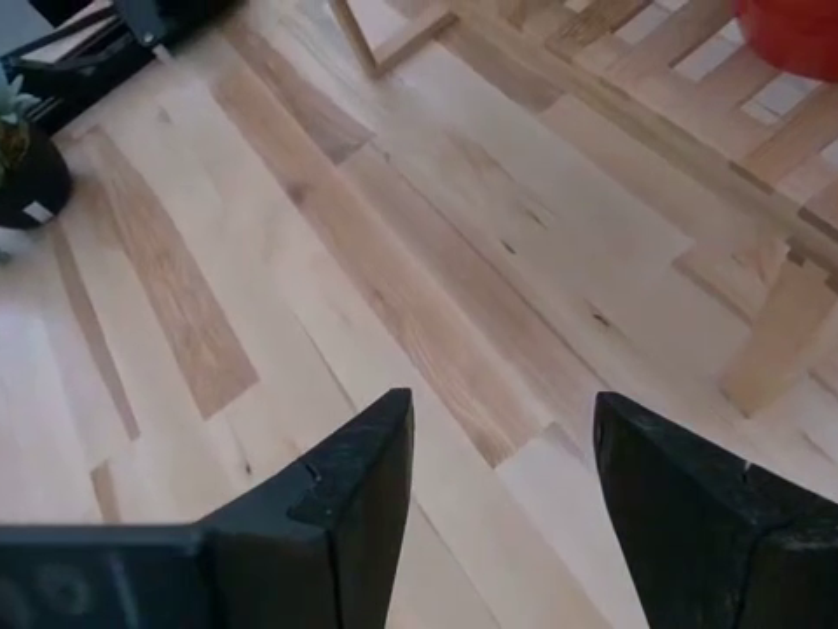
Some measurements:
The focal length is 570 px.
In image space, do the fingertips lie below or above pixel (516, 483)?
above
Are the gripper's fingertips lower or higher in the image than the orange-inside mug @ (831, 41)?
lower
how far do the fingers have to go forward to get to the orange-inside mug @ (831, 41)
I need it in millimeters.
approximately 73 mm
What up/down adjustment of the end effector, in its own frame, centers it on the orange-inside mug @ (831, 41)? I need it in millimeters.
73 mm up
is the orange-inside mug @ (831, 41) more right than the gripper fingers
yep
